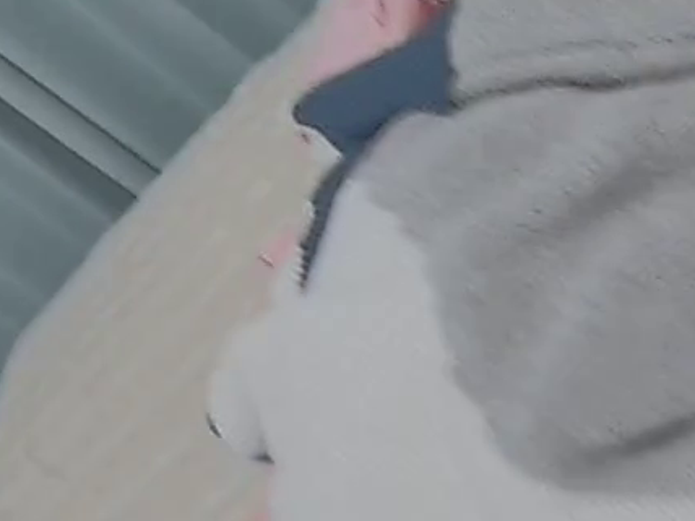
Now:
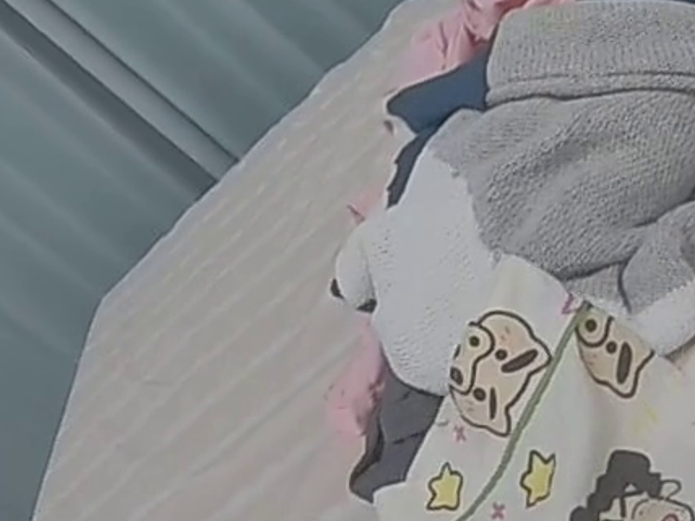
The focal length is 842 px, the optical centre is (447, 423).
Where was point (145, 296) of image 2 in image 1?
[56, 346]
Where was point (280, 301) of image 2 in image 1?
[191, 373]
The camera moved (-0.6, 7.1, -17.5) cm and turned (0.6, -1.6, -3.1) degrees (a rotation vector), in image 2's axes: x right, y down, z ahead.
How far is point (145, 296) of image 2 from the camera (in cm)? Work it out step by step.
Match in image 1: (56, 346)
Lens distortion: too large to triangulate
Estimated depth ~ 109.5 cm
